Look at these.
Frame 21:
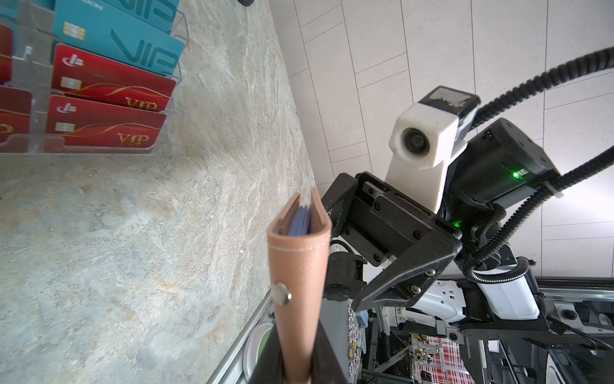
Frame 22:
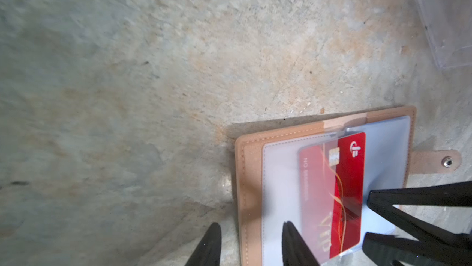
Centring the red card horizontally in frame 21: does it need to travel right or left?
right
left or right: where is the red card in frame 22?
right
